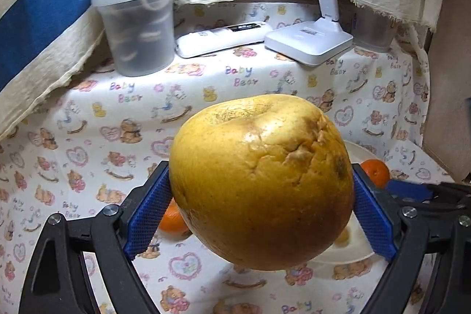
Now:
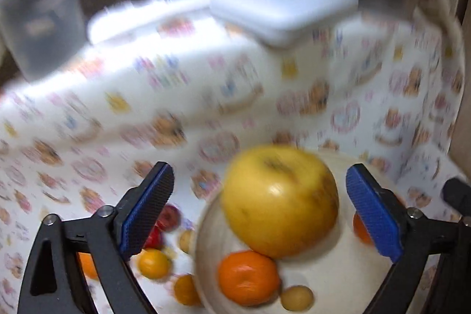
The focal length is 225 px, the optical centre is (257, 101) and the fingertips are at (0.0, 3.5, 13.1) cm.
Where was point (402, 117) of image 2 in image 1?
[382, 117]
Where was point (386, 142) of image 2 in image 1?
[372, 134]
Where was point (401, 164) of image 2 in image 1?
[384, 151]
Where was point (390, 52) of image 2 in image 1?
[373, 71]
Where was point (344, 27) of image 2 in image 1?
[344, 55]
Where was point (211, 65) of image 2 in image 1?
[270, 74]
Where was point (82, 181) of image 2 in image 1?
[154, 158]
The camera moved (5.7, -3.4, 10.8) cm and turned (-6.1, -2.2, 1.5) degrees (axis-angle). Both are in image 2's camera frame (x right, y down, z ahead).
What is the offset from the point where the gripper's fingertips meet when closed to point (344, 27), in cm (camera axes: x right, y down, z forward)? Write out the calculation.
Same point in image 1: (344, 55)
Lens distortion: too large to triangulate
Estimated depth: about 17.5 cm
Right of the camera: about 7.4 cm
Down from the camera: about -6.4 cm
From the fingertips = (right, down, depth) - fingertips = (7.4, -6.4, 17.5) - (0.0, 3.5, 13.1) = (7.4, -9.9, 4.4) cm
Would closing now pinch that exact spot? no
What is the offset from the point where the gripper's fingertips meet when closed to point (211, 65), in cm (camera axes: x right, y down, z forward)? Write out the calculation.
Same point in image 1: (270, 74)
Lens distortion: small
Corrected for the turn = (270, 74) rotated by (6.1, 2.2, -1.5) degrees = (278, 49)
Parallax in x = 278 - 211 = 67 px
Pixels from centre = 278 - 257 = 21 px
Depth = (focal length * move right - pixels from centre * move ahead) / parallax = (225 * 5.7 - 21 * 10.8) / 67 = (1282.5 - 226.8) / 67 = 1055.7 / 67 = 15.8 cm
Right of the camera = (x - centre x) * depth / focal length = (211 - 257) * 15.8 / 225 = -3.2 cm
Down from the camera = (y - centre y) * depth / focal length = (65 - 101) * 15.8 / 225 = -2.5 cm
From the fingertips = (right, down, depth) - fingertips = (-3.2, -2.5, 15.8) - (0.0, 3.5, 13.1) = (-3.2, -6.0, 2.7) cm
Would closing now pinch that exact spot? no
